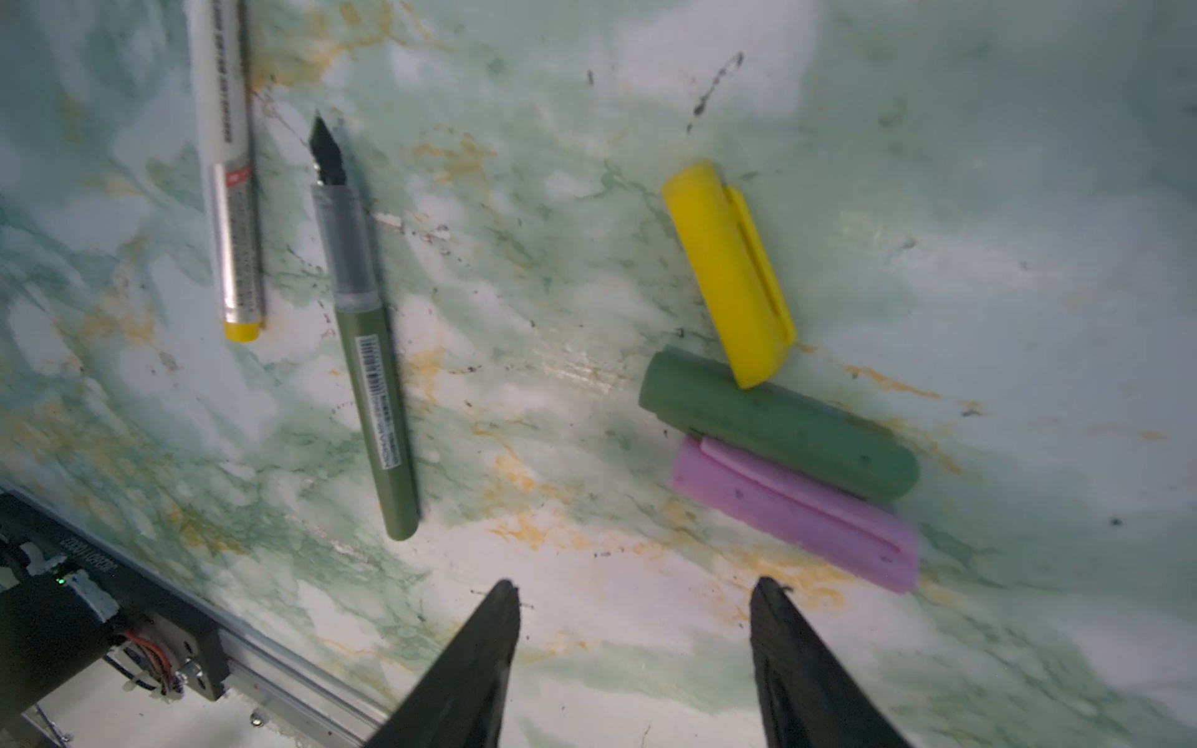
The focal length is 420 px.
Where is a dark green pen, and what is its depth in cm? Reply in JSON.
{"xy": [338, 211], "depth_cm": 10.7}
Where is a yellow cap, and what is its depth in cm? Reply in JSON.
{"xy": [712, 219], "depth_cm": 7.8}
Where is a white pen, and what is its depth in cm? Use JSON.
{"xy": [214, 24], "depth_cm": 10.1}
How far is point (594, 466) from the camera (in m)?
0.120
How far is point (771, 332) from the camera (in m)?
0.082
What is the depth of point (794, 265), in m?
0.085
